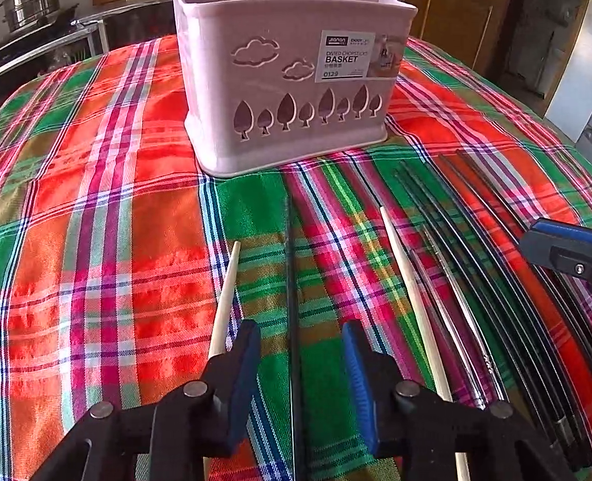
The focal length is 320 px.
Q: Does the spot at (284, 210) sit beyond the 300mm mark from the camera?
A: No.
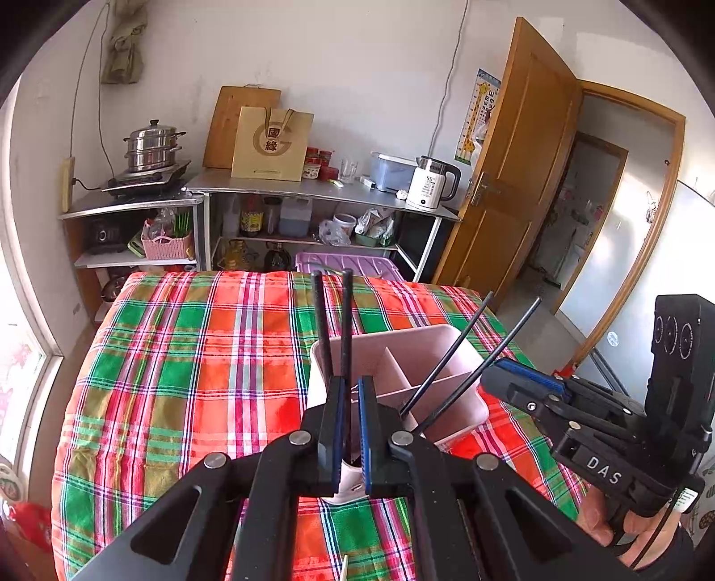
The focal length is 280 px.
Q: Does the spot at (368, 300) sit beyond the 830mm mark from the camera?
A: No.
